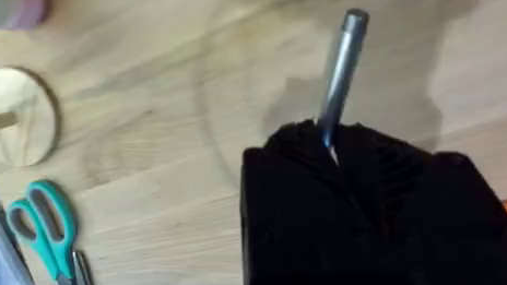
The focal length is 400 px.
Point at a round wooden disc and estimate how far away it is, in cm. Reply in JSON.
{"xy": [10, 92], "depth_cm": 39.7}
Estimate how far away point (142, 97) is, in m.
0.36
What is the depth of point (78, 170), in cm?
39.7
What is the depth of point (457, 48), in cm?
28.2
